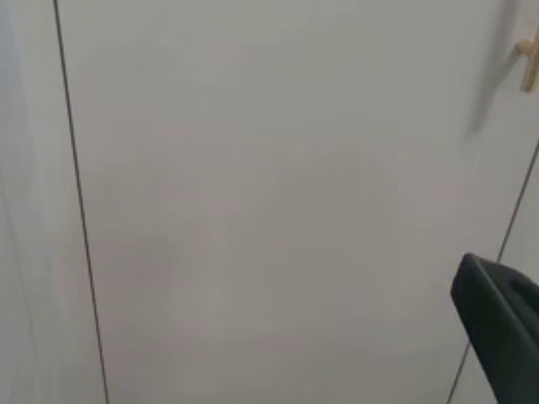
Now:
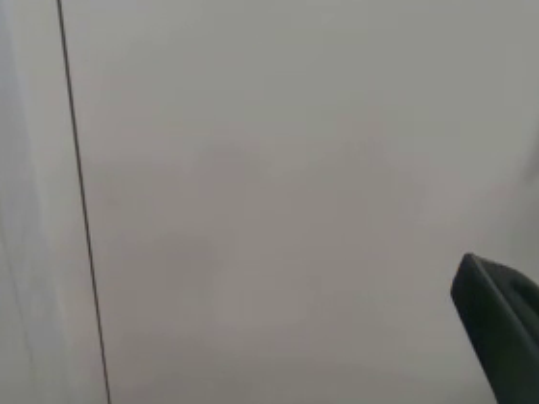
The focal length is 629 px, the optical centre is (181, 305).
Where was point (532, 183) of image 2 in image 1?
[471, 141]
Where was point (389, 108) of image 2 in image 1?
[342, 75]
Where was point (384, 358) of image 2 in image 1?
[349, 308]
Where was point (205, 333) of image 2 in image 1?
[186, 288]
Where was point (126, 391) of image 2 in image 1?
[116, 346]
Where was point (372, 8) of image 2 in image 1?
out of view
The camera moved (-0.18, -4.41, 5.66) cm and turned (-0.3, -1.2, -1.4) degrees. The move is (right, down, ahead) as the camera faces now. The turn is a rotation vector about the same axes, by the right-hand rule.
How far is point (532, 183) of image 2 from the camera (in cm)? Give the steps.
Match in image 1: (471, 141)
Lens distortion: small
Without the rotation = (471, 141) rotated by (0.3, 1.2, 1.4) degrees = (492, 143)
Shift in x = 492 - 532 = -40 px
Pixels from centre = 492 - 181 = 311 px
Depth = (focal length * move right - pixels from centre * move ahead) / shift = (629 * (-0.18) - 311 * 5.66) / (-40) = (-113.22 - 1760.26) / (-40) = -1873.48 / (-40) = 46.8 cm
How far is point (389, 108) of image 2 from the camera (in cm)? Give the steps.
Match in image 1: (342, 75)
Lens distortion: small
Without the rotation = (342, 75) rotated by (0.3, 1.2, 1.4) degrees = (362, 74)
Shift in y = 74 - 108 = -34 px
Pixels from centre = 74 - 305 = -231 px
Depth = (focal length * move down - pixels from centre * move ahead) / shift = (629 * (-4.41) - (-231) * 5.66) / (-34) = (-2773.89 - (-1307.46)) / (-34) = -1466.43 / (-34) = 43.1 cm
